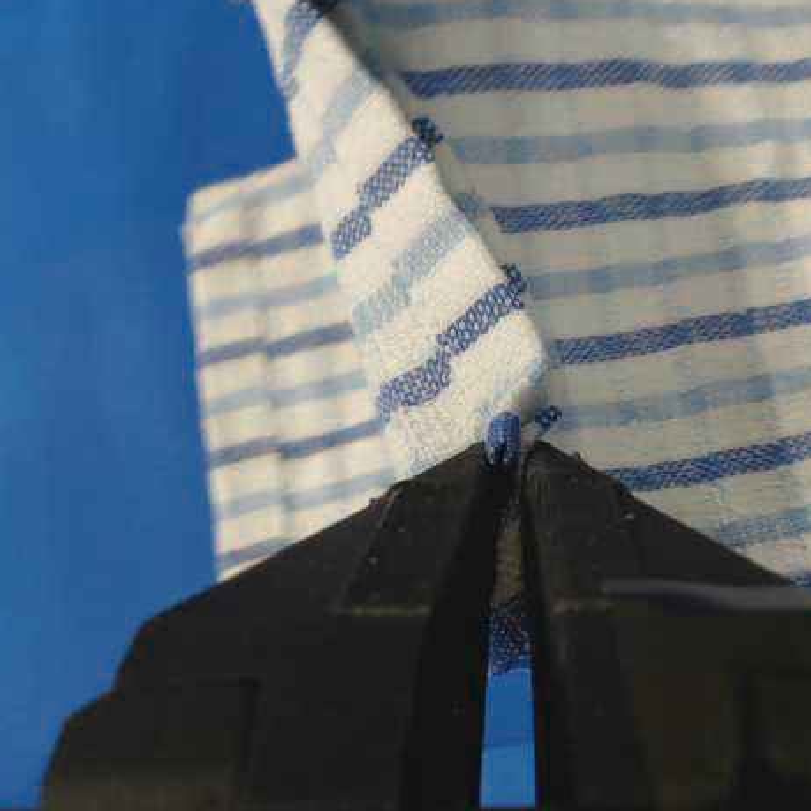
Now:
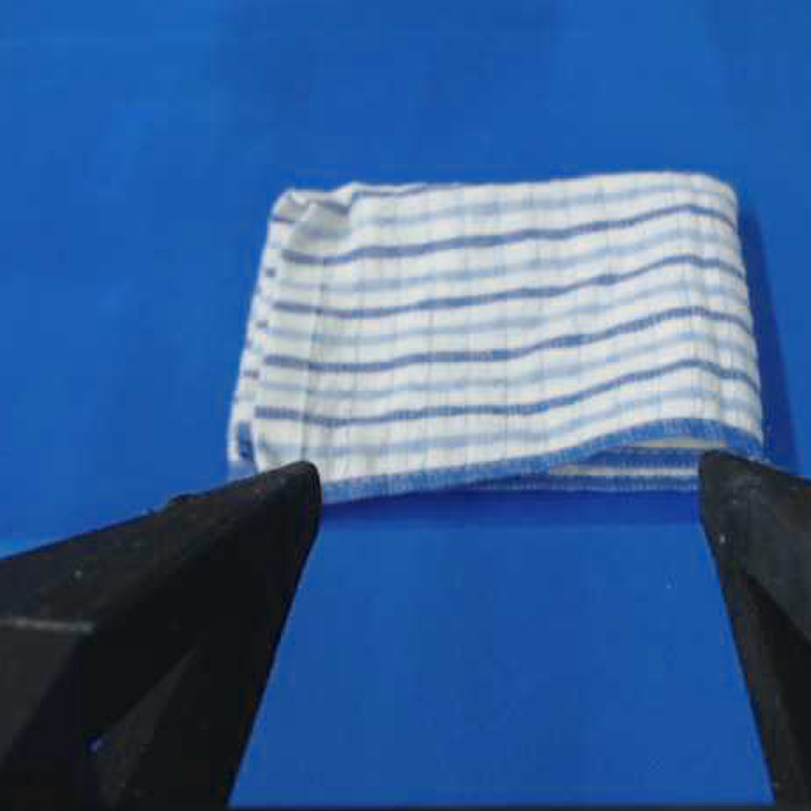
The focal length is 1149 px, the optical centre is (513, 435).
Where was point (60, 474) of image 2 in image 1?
[34, 712]
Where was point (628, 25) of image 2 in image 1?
out of view
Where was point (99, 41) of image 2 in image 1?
out of view
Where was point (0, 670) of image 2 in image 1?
on the gripper
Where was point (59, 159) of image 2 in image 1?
out of view
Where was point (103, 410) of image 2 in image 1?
[60, 597]
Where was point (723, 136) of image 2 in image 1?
out of view
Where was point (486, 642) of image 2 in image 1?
out of view
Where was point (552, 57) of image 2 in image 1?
out of view
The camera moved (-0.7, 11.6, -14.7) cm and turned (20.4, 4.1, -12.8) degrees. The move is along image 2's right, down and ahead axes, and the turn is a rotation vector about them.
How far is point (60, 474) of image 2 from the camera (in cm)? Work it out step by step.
Same point in image 1: (34, 712)
Lens distortion: small
Without the rotation = (34, 712) rotated by (-20.4, -4.1, 12.8) degrees = (-260, 1069)
Shift in y = 1069 − 474 = 595 px
Pixels from centre = 1069 − 435 = 634 px
Depth = (focal length × move down − pixels from centre × move ahead) / shift = (1149 × 11.6 − 634 × (-14.7)) / 595 = (13328.4 − (-9319.8)) / 595 = 22648.2 / 595 = 38.1 cm
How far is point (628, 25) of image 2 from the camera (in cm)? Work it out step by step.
Same point in image 1: out of view, so can't triangulate
Depth by eye ≈ 52.5 cm
